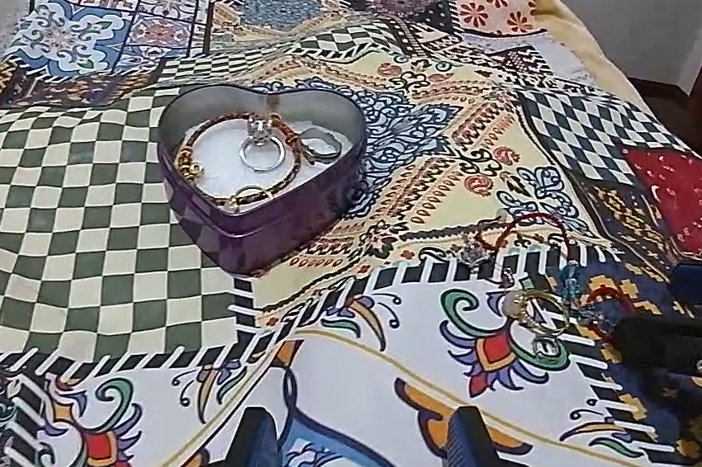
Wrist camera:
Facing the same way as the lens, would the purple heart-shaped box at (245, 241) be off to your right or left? left
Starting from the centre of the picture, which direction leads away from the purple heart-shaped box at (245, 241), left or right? right
